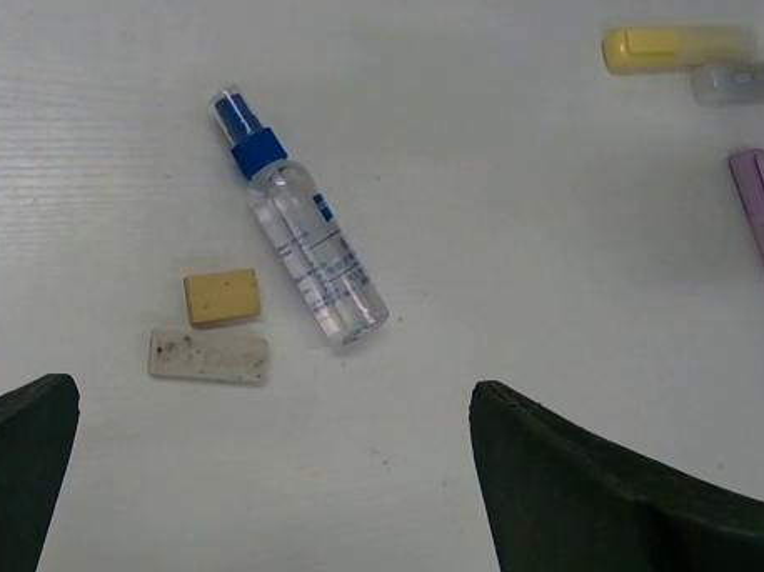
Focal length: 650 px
[request] Any idea how wide the yellow-tan eraser is?
[reply] 2 centimetres.
[request] How long is the yellow-tan eraser at its longest point?
[reply] 3 centimetres.
[request] Which one is closer up, the yellow highlighter seen at (636, 49) or the yellow-tan eraser?
A. the yellow-tan eraser
B. the yellow highlighter
[reply] A. the yellow-tan eraser
[request] What is the distance between the camera and the pink highlighter seen at (754, 169)?
A. 86 centimetres
B. 19 centimetres
C. 180 centimetres
D. 41 centimetres
[reply] D. 41 centimetres
